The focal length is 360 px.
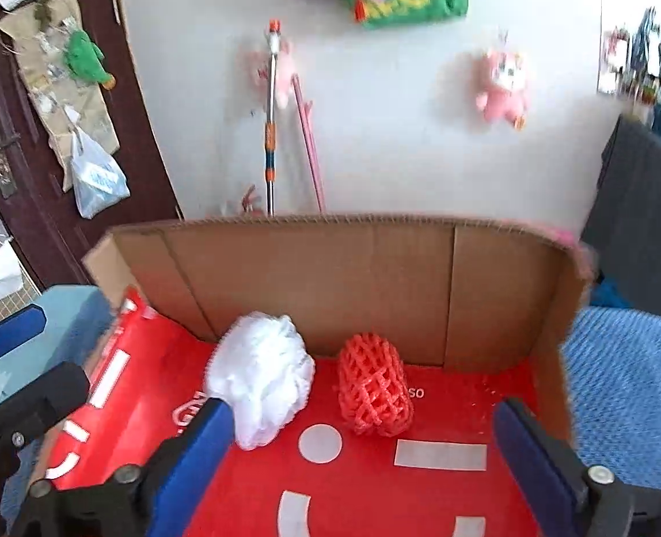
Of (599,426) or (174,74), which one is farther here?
(174,74)

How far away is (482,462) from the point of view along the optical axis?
0.200 metres

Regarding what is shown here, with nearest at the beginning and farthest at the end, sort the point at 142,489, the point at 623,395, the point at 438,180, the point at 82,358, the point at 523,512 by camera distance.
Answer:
1. the point at 142,489
2. the point at 523,512
3. the point at 623,395
4. the point at 82,358
5. the point at 438,180

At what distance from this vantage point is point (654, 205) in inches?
24.94

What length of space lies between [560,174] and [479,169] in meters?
0.304

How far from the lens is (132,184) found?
51.46 inches

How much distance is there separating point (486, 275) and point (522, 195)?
1.148 metres

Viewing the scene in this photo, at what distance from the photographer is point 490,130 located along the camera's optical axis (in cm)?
102.7

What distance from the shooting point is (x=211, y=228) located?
23.4 cm

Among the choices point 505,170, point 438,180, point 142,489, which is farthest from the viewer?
point 438,180

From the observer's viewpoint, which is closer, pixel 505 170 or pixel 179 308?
pixel 179 308

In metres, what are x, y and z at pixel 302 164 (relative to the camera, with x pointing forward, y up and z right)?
(1.290, 0.393, -0.109)

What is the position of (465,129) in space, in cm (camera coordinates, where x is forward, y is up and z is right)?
(105.5, 47.4, 43.6)

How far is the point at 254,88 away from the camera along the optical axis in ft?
3.807

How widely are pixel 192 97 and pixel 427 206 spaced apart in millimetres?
1034

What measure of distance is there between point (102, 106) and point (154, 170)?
43.4 centimetres

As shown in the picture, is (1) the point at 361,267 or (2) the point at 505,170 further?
(2) the point at 505,170

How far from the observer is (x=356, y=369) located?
22.6 centimetres

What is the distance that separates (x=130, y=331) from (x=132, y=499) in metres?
0.273

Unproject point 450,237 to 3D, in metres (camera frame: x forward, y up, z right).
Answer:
(0.192, 0.018, 0.067)

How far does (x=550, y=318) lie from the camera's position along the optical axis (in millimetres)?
195

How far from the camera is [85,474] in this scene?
0.206 meters

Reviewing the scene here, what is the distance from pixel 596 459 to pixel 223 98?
4.740 ft
